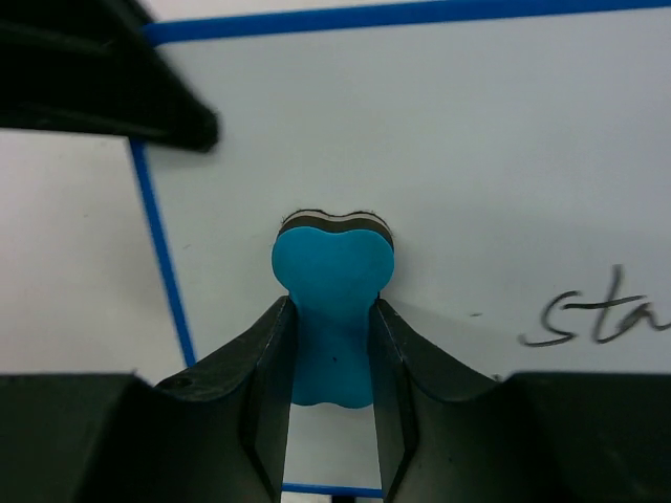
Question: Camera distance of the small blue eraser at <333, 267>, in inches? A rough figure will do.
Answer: 5 in

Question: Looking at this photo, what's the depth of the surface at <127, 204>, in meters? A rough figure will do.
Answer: 0.31 m

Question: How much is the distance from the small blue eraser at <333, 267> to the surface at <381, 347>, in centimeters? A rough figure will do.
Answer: 4 cm

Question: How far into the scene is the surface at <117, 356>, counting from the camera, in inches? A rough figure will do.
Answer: 11 in

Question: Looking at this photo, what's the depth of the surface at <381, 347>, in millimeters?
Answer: 100 mm

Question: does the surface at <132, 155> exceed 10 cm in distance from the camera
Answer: yep

